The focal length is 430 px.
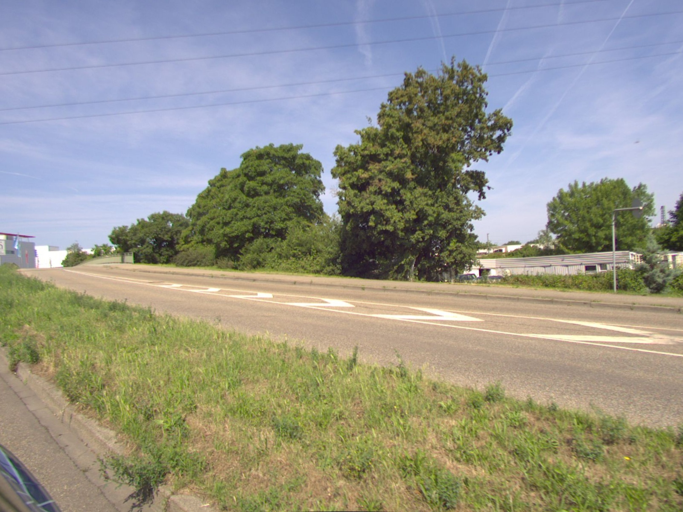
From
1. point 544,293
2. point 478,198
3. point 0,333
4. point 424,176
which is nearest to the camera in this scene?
point 0,333

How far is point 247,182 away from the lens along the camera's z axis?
33.6 meters

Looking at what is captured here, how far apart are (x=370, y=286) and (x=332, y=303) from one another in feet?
17.5

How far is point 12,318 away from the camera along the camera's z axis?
28.6ft

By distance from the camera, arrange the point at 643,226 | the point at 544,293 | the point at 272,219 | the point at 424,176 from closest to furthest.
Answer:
1. the point at 544,293
2. the point at 424,176
3. the point at 272,219
4. the point at 643,226

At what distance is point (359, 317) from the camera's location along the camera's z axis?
940 centimetres

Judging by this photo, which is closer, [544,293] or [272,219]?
[544,293]

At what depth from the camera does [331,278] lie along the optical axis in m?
20.7

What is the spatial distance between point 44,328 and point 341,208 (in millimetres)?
18212

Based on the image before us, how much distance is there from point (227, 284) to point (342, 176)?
8962mm

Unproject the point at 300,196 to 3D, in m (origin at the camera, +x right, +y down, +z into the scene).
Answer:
(-3.14, -4.52, 33.15)

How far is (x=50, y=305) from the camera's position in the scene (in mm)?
10056

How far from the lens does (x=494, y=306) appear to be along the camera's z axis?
1161 centimetres

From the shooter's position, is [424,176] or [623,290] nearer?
[623,290]

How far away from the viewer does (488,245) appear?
2173 cm

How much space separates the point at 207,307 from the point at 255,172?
2451cm

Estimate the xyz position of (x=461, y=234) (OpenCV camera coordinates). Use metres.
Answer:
(6.42, -1.15, 22.63)

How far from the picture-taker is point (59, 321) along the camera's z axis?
7.97 metres

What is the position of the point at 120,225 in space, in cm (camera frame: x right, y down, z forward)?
(-2551, -340, 4957)

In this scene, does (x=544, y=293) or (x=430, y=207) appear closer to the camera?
(x=544, y=293)

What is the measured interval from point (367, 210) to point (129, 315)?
42.0ft

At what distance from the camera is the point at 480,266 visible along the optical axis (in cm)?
2161

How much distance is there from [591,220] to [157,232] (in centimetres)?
4799
